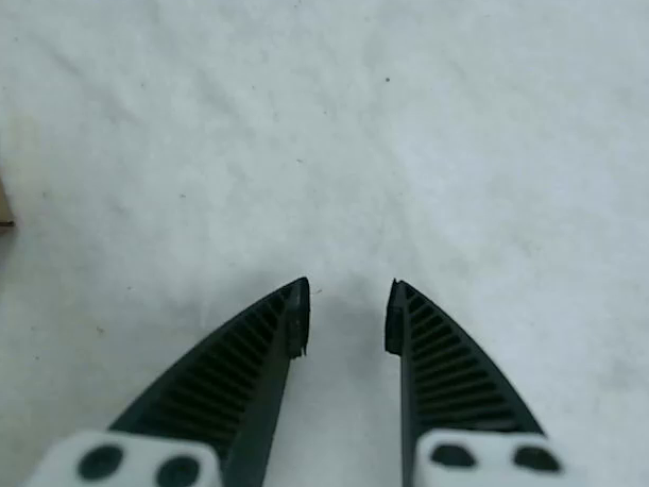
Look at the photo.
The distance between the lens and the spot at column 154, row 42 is 0.152 m.
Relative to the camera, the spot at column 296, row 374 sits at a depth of 0.144 m.
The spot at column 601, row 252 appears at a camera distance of 0.142 m.
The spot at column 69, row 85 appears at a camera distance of 0.153 m.
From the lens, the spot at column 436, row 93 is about 0.146 m away.
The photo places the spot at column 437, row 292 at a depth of 0.143 m.
